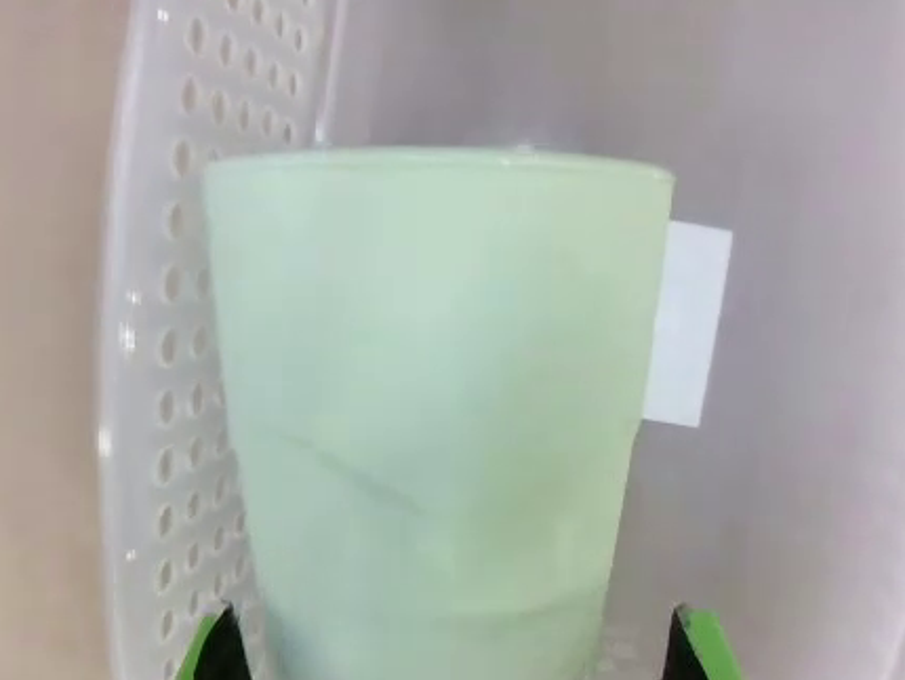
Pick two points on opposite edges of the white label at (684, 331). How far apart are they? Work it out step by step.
Actual span ≈ 5.3 cm
Opposite edges: (670, 424), (702, 226)
Span in the image = √((702 − 670)² + (424 − 226)²) = 201 px
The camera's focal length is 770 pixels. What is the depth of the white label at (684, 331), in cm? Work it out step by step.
Distance from the camera = focal length × actual span ÷ span in the image = 770 × 5.3 ÷ 201 = 20.3 cm
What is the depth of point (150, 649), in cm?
14.7
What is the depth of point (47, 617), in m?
0.23
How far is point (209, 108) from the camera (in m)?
0.14
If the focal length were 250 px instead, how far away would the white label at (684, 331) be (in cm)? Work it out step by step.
Distance from the camera = focal length × actual span ÷ span in the image = 250 × 5.3 ÷ 201 = 6.6 cm
